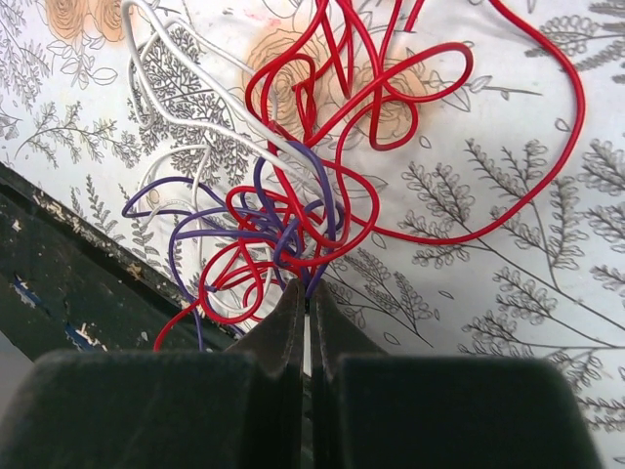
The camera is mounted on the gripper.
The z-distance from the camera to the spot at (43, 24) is 21.4 centimetres.
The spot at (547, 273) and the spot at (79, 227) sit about 27.6 centimetres from each other.
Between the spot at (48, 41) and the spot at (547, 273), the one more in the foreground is the spot at (547, 273).
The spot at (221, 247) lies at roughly 17.6 centimetres from the camera.
